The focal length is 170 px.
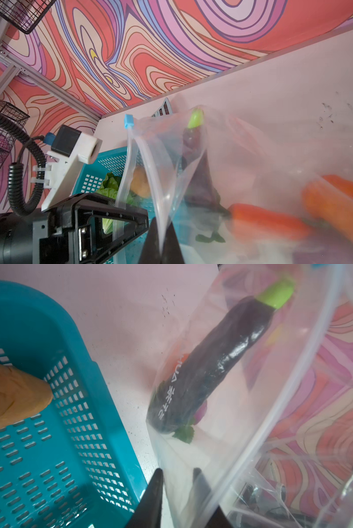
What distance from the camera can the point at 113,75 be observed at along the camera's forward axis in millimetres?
622

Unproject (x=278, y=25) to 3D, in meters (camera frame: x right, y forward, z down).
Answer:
(0.233, 0.411, -0.232)

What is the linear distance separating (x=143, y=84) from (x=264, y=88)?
0.406m

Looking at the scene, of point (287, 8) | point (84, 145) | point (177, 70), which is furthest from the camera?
point (177, 70)

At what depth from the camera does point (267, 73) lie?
42.2 centimetres

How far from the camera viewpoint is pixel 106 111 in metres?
0.833

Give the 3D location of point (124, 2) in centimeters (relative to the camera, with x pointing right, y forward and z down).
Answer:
(-13.1, 41.1, -30.6)

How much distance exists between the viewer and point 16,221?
16.2 centimetres

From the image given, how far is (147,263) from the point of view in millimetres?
63

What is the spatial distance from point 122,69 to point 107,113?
0.329 metres

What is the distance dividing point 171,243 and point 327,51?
1.544 feet

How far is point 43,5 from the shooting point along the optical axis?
0.422 meters

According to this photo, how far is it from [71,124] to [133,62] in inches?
17.60

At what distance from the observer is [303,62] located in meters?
0.389

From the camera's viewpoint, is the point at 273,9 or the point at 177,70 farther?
the point at 177,70

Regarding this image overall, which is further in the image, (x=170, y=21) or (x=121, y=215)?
(x=170, y=21)

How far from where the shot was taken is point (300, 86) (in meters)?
0.368

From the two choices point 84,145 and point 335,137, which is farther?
point 335,137

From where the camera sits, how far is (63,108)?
0.740 meters

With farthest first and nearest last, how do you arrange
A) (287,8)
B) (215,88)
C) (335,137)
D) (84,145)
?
(215,88) → (287,8) → (335,137) → (84,145)

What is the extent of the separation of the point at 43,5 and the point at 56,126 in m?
0.449

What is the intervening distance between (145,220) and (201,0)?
0.434 meters

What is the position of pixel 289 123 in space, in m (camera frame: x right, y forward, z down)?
(0.215, 0.346, -0.016)
